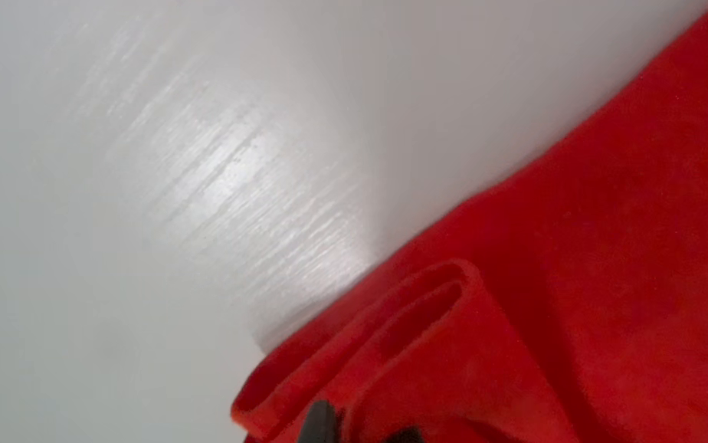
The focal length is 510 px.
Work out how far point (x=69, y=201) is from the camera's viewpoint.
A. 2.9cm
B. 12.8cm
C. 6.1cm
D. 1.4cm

B

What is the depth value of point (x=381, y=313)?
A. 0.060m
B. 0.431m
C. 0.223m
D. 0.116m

D

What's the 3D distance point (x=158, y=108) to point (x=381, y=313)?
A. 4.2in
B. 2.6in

B

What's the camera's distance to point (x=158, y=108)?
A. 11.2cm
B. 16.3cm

A

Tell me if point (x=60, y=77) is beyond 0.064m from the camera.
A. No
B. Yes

B

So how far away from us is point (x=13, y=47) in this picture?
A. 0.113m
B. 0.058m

A

